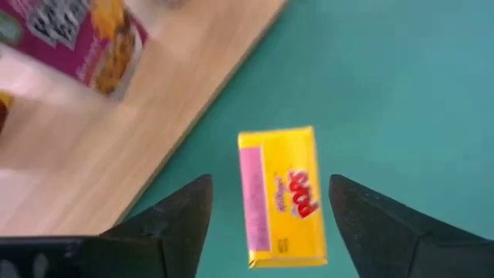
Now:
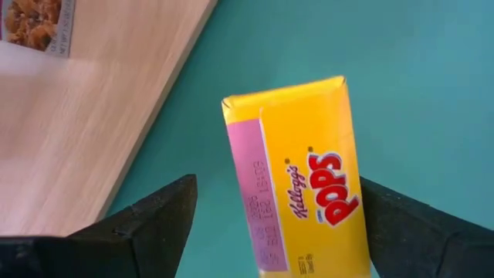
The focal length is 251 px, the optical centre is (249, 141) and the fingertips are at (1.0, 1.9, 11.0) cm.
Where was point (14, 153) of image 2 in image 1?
[60, 167]
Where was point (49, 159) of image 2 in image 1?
[87, 174]
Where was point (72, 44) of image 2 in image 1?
[125, 95]
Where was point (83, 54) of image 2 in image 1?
[131, 102]
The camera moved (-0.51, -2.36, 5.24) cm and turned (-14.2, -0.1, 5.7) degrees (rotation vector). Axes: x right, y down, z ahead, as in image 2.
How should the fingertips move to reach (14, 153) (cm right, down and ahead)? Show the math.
In image 1: (60, 167)
Lens distortion: small
Corrected for the turn = (60, 167) rotated by (14.2, 0.1, -5.7) degrees = (62, 123)
Parallax in x = 62 − 14 = 48 px
Pixels from centre = 62 − 249 = -187 px
Depth = (focal length × move right − pixels from centre × move ahead) / parallax = (251 × (-0.51) − (-187) × 5.24) / 48 = (-128.01 − (-979.88)) / 48 = 851.87 / 48 = 17.7 cm
Right of the camera ≈ -16.8 cm
Down from the camera ≈ 0.8 cm
From the fingertips = (right, down, depth) − fingertips = (-16.8, 0.8, 17.7) − (1.0, 1.9, 11.0) = (-17.8, -1.1, 6.7) cm
If I closed now, would that point be between the fingertips? no
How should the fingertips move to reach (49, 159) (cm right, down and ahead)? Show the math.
In image 1: (87, 174)
Lens distortion: small
Corrected for the turn = (87, 174) rotated by (14.2, 0.1, -5.7) degrees = (90, 127)
Parallax in x = 90 − 49 = 41 px
Pixels from centre = 90 − 249 = -159 px
Depth = (focal length × move right − pixels from centre × move ahead) / parallax = (251 × (-0.51) − (-159) × 5.24) / 41 = (-128.01 − (-833.16)) / 41 = 705.15 / 41 = 17.2 cm
Right of the camera ≈ -13.9 cm
Down from the camera ≈ 1.2 cm
From the fingertips = (right, down, depth) − fingertips = (-13.9, 1.2, 17.2) − (1.0, 1.9, 11.0) = (-14.9, -0.7, 6.2) cm
If I closed now, would that point be between the fingertips? no
